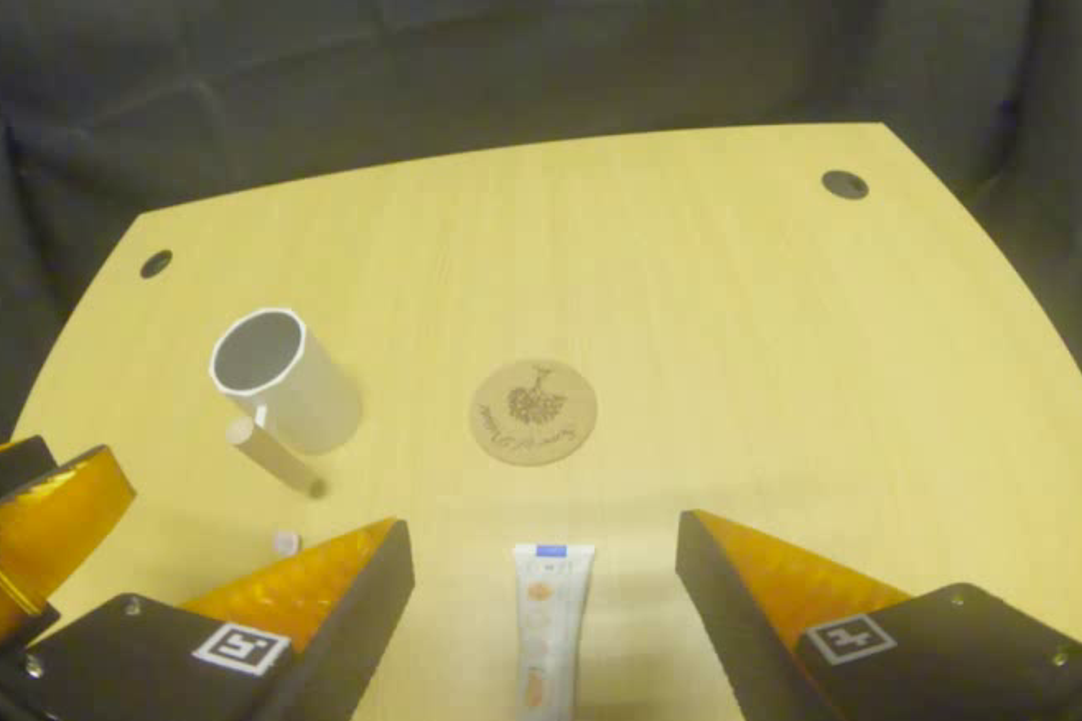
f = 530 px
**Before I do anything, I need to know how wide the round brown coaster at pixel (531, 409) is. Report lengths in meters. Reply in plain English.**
To fit around the round brown coaster at pixel (531, 409), the fingers should spread 0.096 meters.

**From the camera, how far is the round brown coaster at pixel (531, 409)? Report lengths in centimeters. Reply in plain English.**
From the lens, the round brown coaster at pixel (531, 409) is about 39.1 centimeters away.

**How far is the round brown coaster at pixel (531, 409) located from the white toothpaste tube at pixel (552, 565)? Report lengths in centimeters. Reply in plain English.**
The distance from the round brown coaster at pixel (531, 409) to the white toothpaste tube at pixel (552, 565) is 13.8 centimeters.

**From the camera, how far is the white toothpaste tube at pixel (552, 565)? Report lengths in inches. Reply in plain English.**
The camera is separated from the white toothpaste tube at pixel (552, 565) by 11.5 inches.

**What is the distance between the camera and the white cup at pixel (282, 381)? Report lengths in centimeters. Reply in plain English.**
The distance between the lens and the white cup at pixel (282, 381) is 31.6 centimeters.

